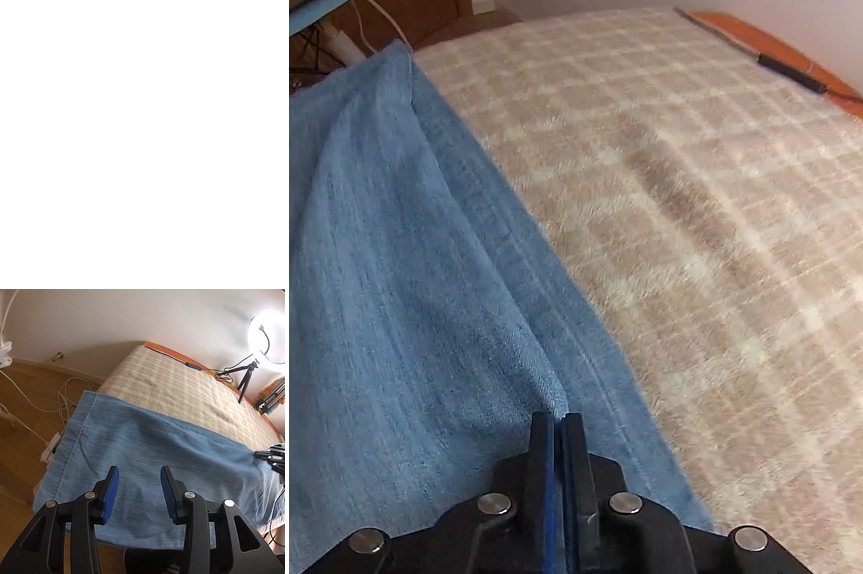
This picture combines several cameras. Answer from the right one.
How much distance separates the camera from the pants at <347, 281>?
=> 16.2 centimetres
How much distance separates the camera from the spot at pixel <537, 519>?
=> 7.1 centimetres
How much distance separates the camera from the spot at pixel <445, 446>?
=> 12.8 centimetres
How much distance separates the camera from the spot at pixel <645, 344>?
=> 16.2 centimetres
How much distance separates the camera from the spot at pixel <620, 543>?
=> 6.7 centimetres
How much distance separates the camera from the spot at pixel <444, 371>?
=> 14.6 centimetres
